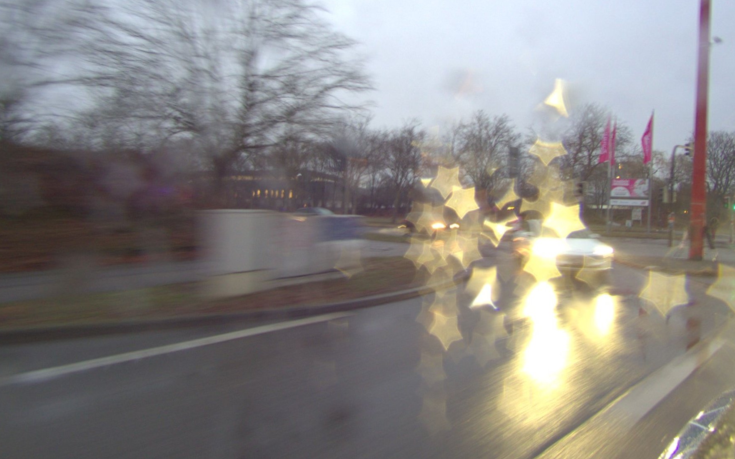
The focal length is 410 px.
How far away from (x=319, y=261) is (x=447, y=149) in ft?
158

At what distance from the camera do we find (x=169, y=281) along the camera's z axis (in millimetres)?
8051

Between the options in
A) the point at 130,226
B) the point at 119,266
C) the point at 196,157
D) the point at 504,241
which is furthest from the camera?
the point at 504,241

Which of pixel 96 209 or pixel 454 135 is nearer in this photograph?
pixel 96 209

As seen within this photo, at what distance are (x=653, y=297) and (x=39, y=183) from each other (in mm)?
14655

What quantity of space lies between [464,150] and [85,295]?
53858mm

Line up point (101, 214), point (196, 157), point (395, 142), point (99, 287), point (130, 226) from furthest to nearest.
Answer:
1. point (395, 142)
2. point (196, 157)
3. point (101, 214)
4. point (130, 226)
5. point (99, 287)

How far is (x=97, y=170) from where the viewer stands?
11751mm

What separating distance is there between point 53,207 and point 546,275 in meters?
12.8

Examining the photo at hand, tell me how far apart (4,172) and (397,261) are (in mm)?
10231

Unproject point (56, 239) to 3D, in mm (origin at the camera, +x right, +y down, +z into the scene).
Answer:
(-7149, 213, 9570)

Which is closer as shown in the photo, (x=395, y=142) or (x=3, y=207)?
(x=3, y=207)

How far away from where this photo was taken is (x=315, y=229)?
7.98 m

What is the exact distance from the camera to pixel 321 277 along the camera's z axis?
816 cm

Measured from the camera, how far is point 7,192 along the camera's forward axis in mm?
9942

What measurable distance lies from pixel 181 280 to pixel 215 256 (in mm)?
2029

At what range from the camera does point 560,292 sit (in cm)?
1075

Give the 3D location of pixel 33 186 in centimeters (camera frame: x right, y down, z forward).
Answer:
(-899, -111, 1116)

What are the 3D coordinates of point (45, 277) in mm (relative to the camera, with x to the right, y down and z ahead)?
(-6064, 871, 7856)

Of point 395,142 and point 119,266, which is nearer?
point 119,266

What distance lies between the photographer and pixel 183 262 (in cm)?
1015

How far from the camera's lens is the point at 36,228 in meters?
9.95

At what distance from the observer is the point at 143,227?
11192 mm
